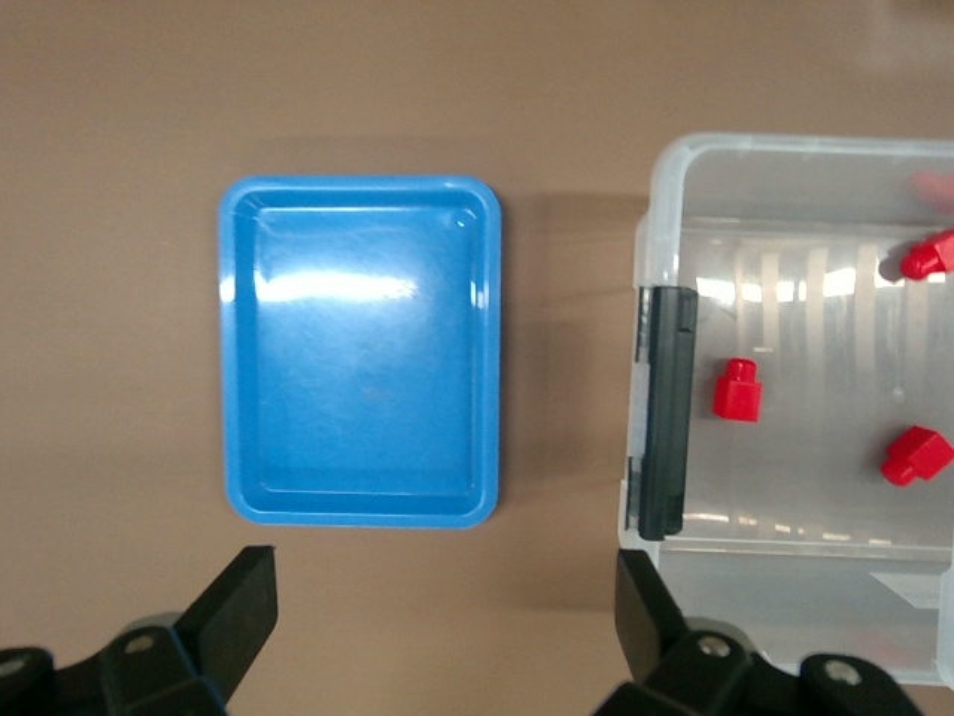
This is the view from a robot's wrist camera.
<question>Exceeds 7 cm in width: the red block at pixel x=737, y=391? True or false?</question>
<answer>false</answer>
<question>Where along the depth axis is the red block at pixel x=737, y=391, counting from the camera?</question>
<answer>Estimated at 53.2 cm.</answer>
